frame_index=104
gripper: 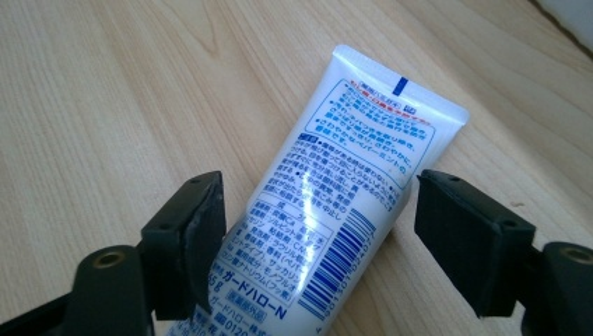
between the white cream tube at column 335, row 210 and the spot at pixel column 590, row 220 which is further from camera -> The spot at pixel column 590, row 220
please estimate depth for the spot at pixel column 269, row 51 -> Approximately 14.4 cm
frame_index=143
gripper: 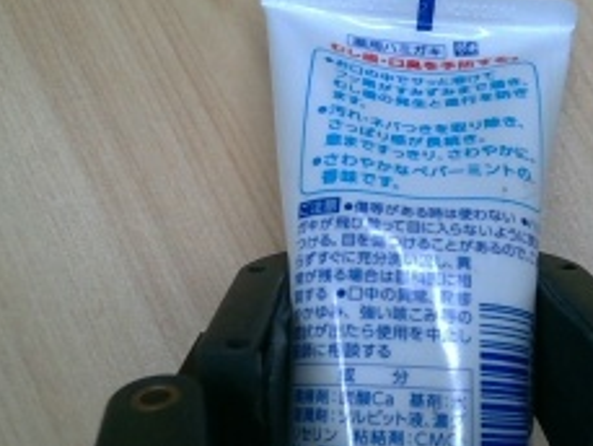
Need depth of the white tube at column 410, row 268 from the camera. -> Approximately 7.7 cm
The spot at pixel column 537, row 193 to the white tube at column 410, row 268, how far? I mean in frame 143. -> Approximately 2.3 cm
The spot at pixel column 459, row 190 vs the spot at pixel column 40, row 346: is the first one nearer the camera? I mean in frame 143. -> Yes
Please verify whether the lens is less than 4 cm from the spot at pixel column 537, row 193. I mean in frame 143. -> No
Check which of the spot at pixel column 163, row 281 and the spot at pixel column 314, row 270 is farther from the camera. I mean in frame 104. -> The spot at pixel column 314, row 270
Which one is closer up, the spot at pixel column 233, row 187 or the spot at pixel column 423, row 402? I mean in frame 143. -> The spot at pixel column 423, row 402
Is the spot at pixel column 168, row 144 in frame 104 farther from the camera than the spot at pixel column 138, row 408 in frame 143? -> Yes
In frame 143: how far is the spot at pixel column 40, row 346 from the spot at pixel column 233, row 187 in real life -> Approximately 4.9 cm
